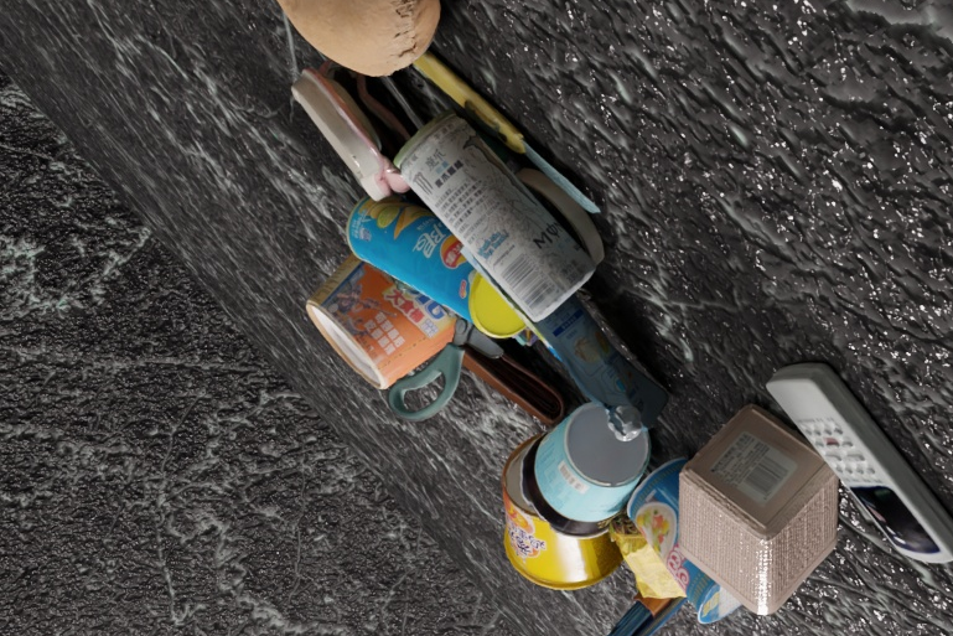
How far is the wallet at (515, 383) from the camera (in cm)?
111.2
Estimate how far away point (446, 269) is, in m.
0.932
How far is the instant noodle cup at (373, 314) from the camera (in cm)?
117.8
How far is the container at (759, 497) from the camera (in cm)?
78.2
